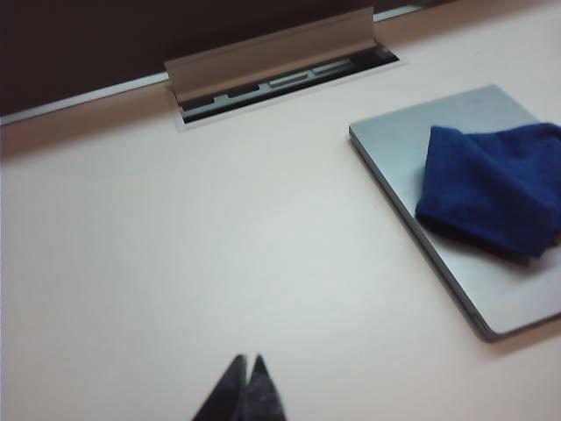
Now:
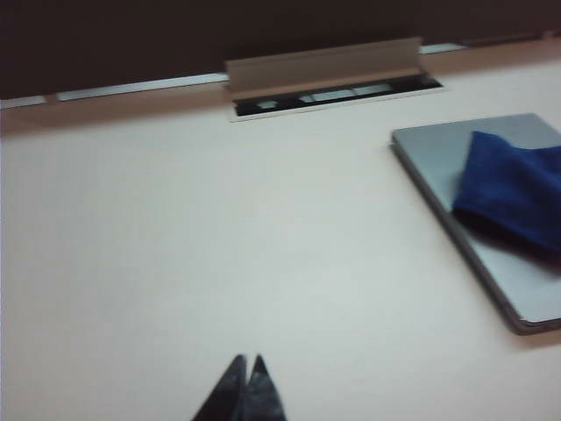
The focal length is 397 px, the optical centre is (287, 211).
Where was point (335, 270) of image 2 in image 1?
[305, 296]
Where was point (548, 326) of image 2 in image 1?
[518, 333]
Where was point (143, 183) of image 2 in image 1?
[95, 218]
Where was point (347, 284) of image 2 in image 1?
[318, 311]
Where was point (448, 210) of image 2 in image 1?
[413, 214]
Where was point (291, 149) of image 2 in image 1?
[248, 156]
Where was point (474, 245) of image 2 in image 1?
[441, 252]
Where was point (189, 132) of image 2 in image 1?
[138, 148]
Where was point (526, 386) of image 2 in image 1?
[500, 401]
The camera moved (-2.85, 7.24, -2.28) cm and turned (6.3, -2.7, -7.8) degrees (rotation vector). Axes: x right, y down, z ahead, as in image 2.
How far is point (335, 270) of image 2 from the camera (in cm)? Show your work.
Same point in image 1: (305, 296)
Lens distortion: small
Corrected for the turn = (305, 296) rotated by (-6.3, 2.7, 7.8) degrees = (309, 346)
Parallax in y = 346 - 270 = 76 px
Pixels from centre = 346 - 211 = 135 px
Depth = (focal length · move down - pixels from centre · move ahead) / parallax = (397 · 7.24 - 135 · (-2.28)) / 76 = (2874.28 - (-307.8)) / 76 = 3182.08 / 76 = 41.9 cm
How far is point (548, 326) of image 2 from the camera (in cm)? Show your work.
Same point in image 1: (518, 333)
Lens distortion: small
Corrected for the turn = (518, 333) rotated by (-6.3, 2.7, 7.8) degrees = (532, 422)
Parallax in y = 422 - 326 = 96 px
Pixels from centre = 422 - 211 = 211 px
Depth = (focal length · move down - pixels from centre · move ahead) / parallax = (397 · 7.24 - 211 · (-2.28)) / 96 = (2874.28 - (-481.08)) / 96 = 3355.36 / 96 = 35.0 cm
